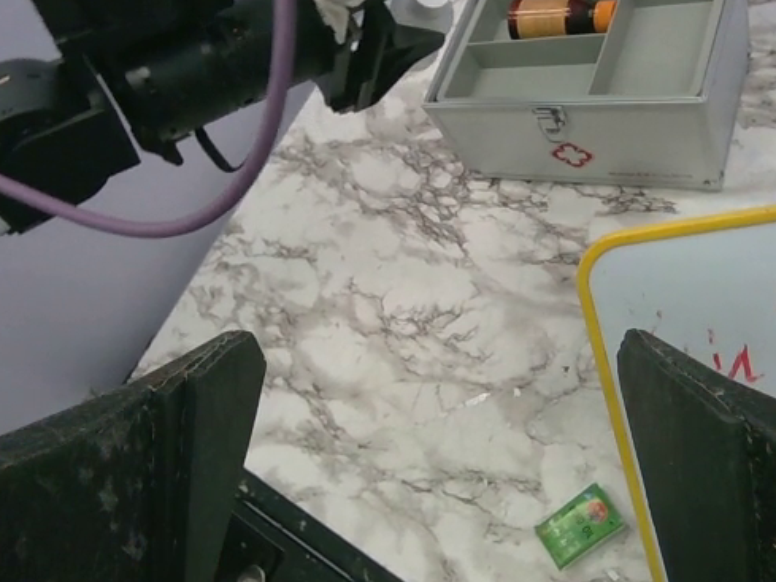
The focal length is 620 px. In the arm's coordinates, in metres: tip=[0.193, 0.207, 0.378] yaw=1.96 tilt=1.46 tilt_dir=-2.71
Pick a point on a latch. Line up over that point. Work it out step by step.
Latch: pixel (553, 119)
Going straight down, the gripper lands at: (680, 554)
Error right in the image ≈ -0.020 m
Error up in the image ≈ 0.315 m
Image right, in the arm's axes = (cos(yaw), sin(yaw)) = (cos(1.96), sin(1.96)) = (-0.379, 0.925)
Image up, in the arm's axes = (-sin(yaw), cos(yaw)) = (-0.925, -0.379)
Move = error right × image right + error up × image up = -0.020 × (-0.379, 0.925) + 0.315 × (-0.925, -0.379) = (-0.284, -0.138) m
Target = tip + move = (0.193, 0.207) + (-0.284, -0.138) = (-0.091, 0.069) m
Length of the move = √((-0.284)² + (-0.138)²) = 0.316 m
Lined up already (within 0.02 m)? 0.316 ≥ 0.02, so no
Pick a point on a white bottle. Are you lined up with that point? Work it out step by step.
White bottle: pixel (421, 3)
Going straight down, the gripper lands at: (680, 554)
Error right in the image ≈ -0.064 m
Error up in the image ≈ 0.306 m
Image right, in the arm's axes = (cos(yaw), sin(yaw)) = (cos(1.96), sin(1.96)) = (-0.379, 0.925)
Image up, in the arm's axes = (-sin(yaw), cos(yaw)) = (-0.925, -0.379)
Move = error right × image right + error up × image up = -0.064 × (-0.379, 0.925) + 0.306 × (-0.925, -0.379) = (-0.259, -0.175) m
Target = tip + move = (0.193, 0.207) + (-0.259, -0.175) = (-0.066, 0.032) m
Length of the move = √((-0.259)² + (-0.175)²) = 0.313 m
Lined up (within 0.02 m)? 0.313 ≥ 0.02, so no
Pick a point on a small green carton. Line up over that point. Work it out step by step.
Small green carton: pixel (591, 519)
Going straight down, the gripper lands at: (680, 554)
Error right in the image ≈ -0.053 m
Error up in the image ≈ 0.025 m
Image right, in the arm's axes = (cos(yaw), sin(yaw)) = (cos(1.96), sin(1.96)) = (-0.379, 0.925)
Image up, in the arm's axes = (-sin(yaw), cos(yaw)) = (-0.925, -0.379)
Move = error right × image right + error up × image up = -0.053 × (-0.379, 0.925) + 0.025 × (-0.925, -0.379) = (-0.003, -0.058) m
Target = tip + move = (0.193, 0.207) + (-0.003, -0.058) = (0.190, 0.149) m
Length of the move = √((-0.003)² + (-0.058)²) = 0.058 m
Lined up already (within 0.02 m)? 0.058 ≥ 0.02, so no
